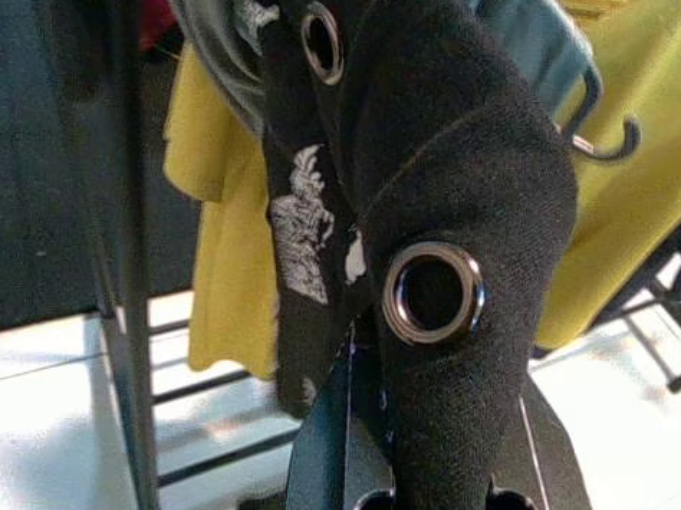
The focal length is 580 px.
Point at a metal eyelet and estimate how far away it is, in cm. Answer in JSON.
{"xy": [321, 39], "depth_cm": 10.0}
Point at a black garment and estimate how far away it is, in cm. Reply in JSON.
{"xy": [446, 151], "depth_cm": 7.0}
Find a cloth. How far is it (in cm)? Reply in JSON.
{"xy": [210, 168], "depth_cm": 39.6}
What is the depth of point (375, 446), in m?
0.07
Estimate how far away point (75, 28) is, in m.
0.25
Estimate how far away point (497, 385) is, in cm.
6.5
